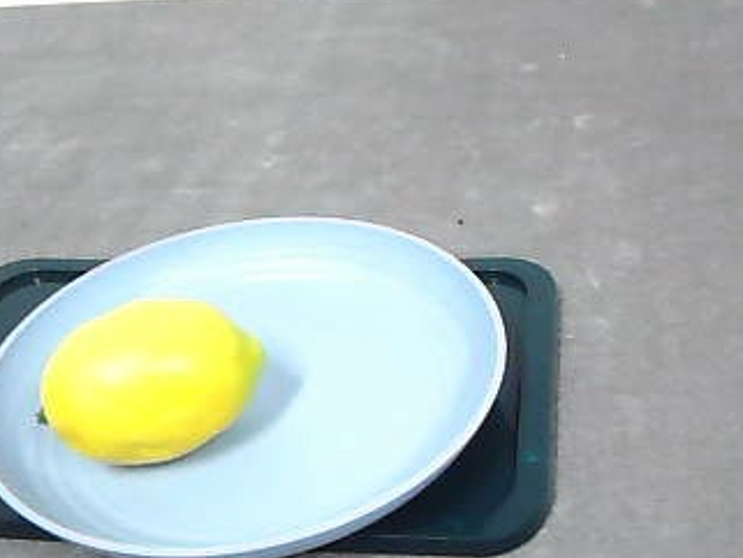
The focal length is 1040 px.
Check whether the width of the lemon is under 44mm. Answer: no
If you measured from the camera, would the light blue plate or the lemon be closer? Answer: the lemon
